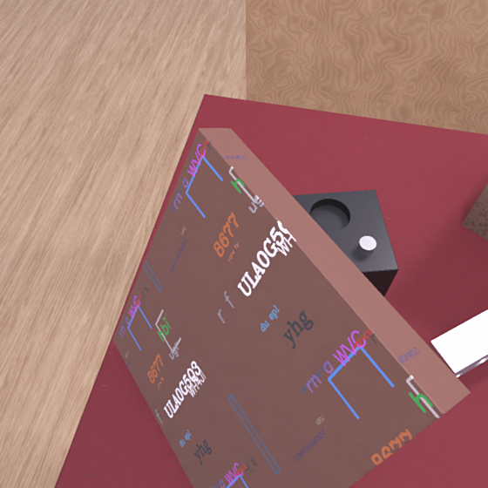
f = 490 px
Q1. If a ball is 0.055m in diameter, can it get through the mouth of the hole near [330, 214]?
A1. Nope

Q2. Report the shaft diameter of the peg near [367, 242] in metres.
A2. 0.012

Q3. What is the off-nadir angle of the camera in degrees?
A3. 33

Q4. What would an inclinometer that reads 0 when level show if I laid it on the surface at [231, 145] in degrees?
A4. 29

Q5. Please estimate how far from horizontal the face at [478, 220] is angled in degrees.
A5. 90

